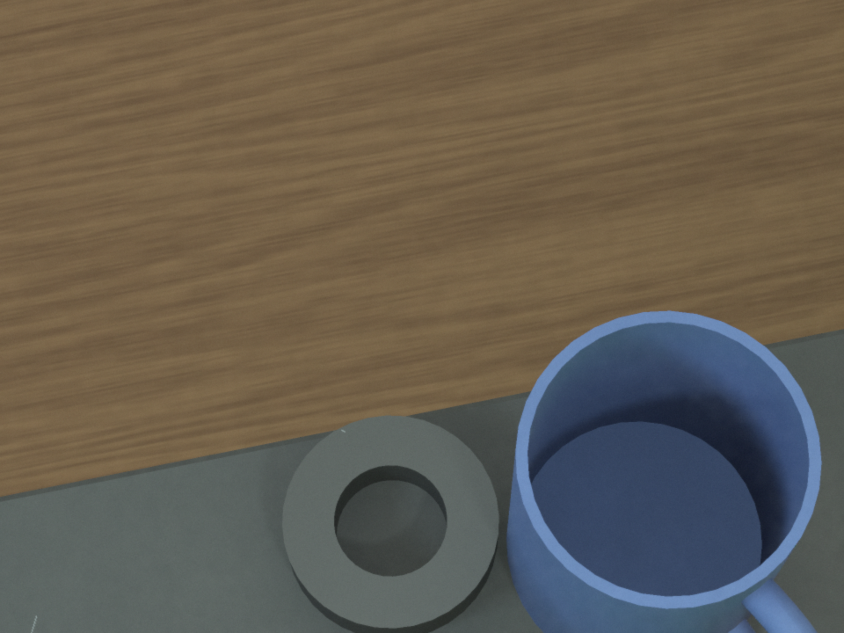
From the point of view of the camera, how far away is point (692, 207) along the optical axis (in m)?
1.603

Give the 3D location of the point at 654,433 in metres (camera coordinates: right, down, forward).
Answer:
(0.068, 0.034, 0.756)

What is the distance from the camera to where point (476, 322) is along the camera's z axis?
1584 mm

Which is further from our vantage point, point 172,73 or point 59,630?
point 172,73

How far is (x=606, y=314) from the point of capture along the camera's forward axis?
1.584 metres

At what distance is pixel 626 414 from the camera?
0.749 metres

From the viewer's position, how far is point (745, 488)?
75.2cm

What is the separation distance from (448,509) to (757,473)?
8.7 centimetres

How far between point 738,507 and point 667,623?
98 millimetres

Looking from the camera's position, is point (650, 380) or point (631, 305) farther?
point (631, 305)

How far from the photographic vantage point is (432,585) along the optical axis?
2.393ft

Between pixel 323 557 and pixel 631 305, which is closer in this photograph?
pixel 323 557

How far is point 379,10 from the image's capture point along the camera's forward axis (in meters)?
1.642

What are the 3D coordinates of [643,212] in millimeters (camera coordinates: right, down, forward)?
(137, -64, 1602)

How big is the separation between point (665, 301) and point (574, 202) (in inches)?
3.30

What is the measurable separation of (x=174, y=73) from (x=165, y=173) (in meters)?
0.067

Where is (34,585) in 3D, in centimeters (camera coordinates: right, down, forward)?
(-11.1, 7.7, 75.0)

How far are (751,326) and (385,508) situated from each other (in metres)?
0.854

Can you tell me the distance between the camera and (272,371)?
1.576 metres

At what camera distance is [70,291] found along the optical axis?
5.222 ft

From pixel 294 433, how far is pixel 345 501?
815 mm
